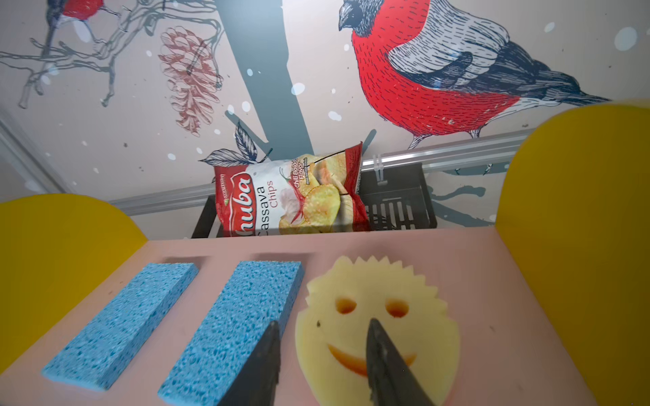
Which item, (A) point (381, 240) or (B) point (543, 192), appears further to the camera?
(A) point (381, 240)

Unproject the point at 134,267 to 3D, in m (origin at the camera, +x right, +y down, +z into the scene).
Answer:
(-0.270, 0.091, 0.324)

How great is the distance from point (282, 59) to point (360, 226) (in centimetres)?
28.3

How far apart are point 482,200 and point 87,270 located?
0.642 meters

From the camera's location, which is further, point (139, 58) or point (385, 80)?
point (139, 58)

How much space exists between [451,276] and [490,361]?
64mm

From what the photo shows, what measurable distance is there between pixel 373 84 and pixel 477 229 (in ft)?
0.844

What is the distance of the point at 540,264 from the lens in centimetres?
16.6

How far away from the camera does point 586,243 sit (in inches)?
4.90

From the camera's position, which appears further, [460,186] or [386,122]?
[460,186]

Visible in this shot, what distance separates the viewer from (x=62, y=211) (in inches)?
11.03

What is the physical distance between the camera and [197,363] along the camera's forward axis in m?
0.175

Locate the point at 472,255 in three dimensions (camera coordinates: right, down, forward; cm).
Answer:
(14.0, 4.9, 21.5)

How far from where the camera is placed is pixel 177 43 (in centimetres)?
38.2

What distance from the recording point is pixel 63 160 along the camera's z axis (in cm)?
52.5

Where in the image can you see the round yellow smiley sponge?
(377,316)

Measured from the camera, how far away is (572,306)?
0.138 meters

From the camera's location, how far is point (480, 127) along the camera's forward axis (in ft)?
1.234
